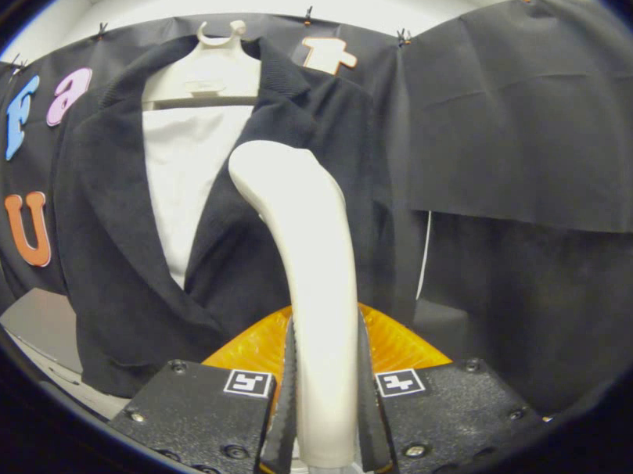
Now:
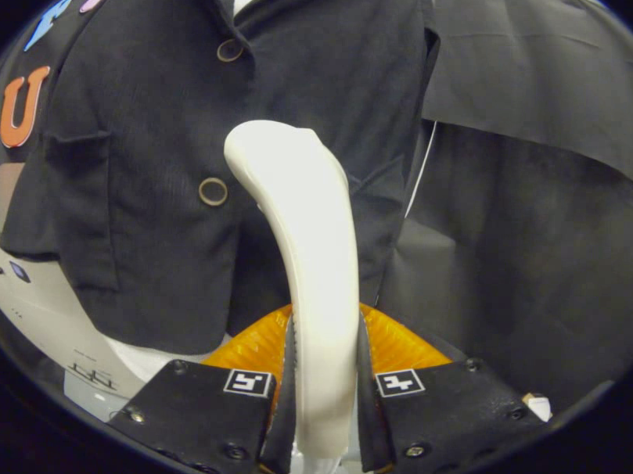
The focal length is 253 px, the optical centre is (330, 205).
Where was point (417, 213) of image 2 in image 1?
[427, 293]
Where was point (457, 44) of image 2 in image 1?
[434, 116]
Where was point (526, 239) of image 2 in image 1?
[530, 310]
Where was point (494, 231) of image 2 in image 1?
[501, 305]
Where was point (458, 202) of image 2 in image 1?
[465, 280]
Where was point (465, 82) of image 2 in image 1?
[450, 162]
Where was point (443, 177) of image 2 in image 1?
[447, 259]
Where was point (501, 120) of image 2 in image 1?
[491, 202]
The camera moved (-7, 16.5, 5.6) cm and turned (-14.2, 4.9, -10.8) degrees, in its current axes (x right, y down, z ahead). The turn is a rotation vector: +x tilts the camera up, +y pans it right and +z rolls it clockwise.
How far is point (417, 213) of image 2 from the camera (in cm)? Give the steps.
Same point in image 1: (427, 293)
Lens distortion: too large to triangulate
Depth ≈ 80.4 cm
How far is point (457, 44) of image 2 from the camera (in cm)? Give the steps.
Same point in image 1: (434, 116)
Lens distortion: too large to triangulate
Depth ≈ 53.8 cm
